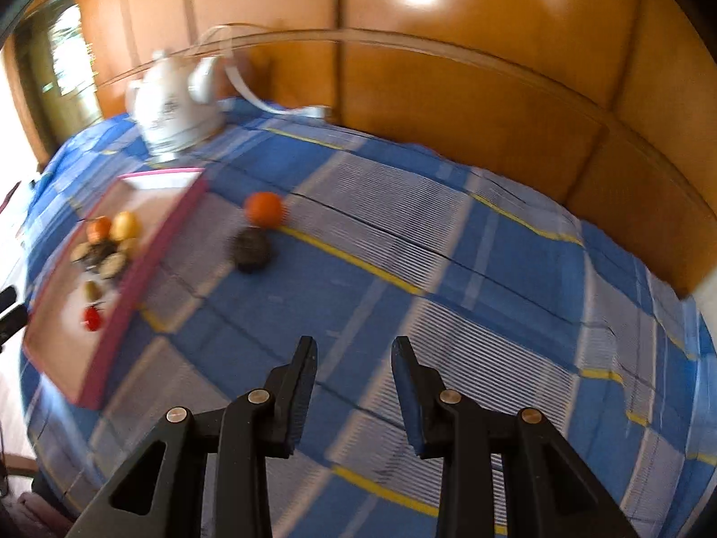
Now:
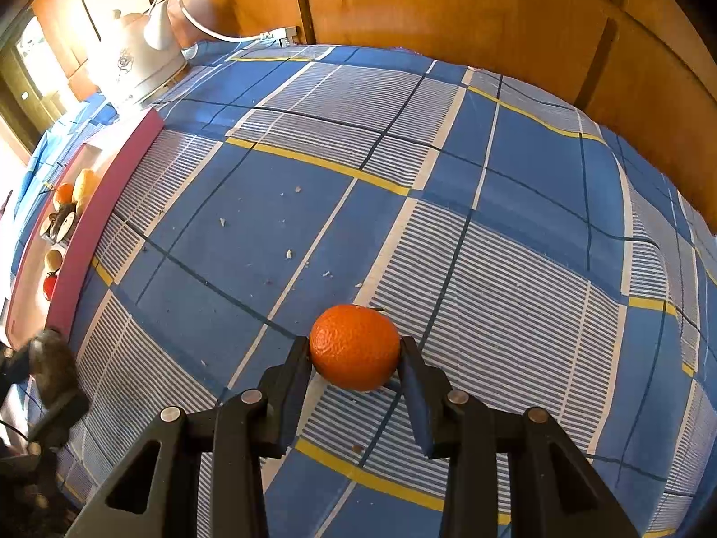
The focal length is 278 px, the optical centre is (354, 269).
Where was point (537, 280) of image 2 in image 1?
[509, 361]
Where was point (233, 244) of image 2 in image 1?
[286, 320]
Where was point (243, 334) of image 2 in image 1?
hidden
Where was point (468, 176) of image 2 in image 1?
[469, 282]
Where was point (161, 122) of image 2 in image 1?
[207, 184]
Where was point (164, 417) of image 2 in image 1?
on the gripper
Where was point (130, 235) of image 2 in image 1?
[179, 290]
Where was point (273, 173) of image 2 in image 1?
[317, 264]
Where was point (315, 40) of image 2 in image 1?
[344, 122]
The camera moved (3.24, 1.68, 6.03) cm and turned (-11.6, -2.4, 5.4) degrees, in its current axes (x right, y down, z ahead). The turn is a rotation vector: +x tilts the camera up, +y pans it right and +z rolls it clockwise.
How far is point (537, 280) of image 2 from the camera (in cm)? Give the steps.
Same point in image 1: (509, 361)
Lens distortion: too large to triangulate
Depth by eye ≈ 14.0 cm
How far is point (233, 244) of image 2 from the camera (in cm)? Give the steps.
Same point in image 1: (286, 320)
Lens distortion: too large to triangulate
Depth by eye ≈ 16.4 cm
